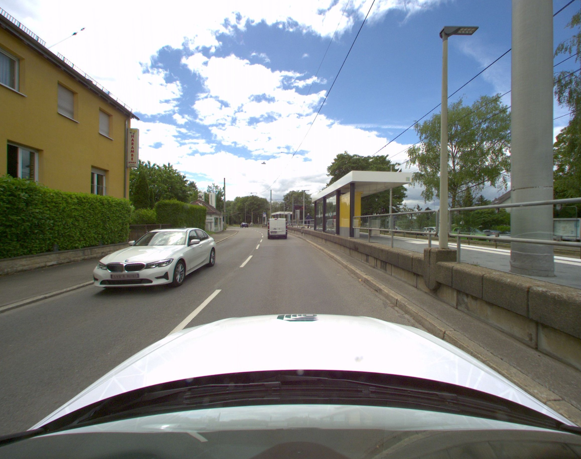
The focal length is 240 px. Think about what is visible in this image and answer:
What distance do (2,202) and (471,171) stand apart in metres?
29.0

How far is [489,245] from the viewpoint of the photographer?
1735 centimetres

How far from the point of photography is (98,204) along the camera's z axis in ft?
32.5

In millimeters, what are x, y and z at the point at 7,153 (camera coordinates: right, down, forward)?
(-10339, -2728, 8976)

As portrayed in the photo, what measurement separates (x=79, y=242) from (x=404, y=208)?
31.4 m

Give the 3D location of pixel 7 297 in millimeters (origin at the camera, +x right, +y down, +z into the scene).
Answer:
(-5808, 1383, 5144)

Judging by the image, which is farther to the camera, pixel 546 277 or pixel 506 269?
pixel 506 269

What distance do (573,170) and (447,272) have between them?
14.4 m

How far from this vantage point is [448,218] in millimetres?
4234

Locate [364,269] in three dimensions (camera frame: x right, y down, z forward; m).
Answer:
(2.19, 1.15, 7.20)

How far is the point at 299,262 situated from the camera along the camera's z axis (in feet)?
32.3

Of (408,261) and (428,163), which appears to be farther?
(428,163)

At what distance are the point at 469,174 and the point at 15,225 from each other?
95.6ft

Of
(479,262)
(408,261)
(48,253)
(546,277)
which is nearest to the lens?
(546,277)

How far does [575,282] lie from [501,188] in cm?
2476

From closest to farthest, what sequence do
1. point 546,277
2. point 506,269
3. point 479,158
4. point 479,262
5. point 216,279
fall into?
point 546,277 < point 506,269 < point 479,262 < point 216,279 < point 479,158

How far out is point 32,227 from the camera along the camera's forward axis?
292 inches

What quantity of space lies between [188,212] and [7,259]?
12788mm

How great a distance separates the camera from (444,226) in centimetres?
434

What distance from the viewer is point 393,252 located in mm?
5808

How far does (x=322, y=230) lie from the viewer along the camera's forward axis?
54.3ft

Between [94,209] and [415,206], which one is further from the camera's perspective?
[415,206]

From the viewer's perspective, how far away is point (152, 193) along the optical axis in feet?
65.8
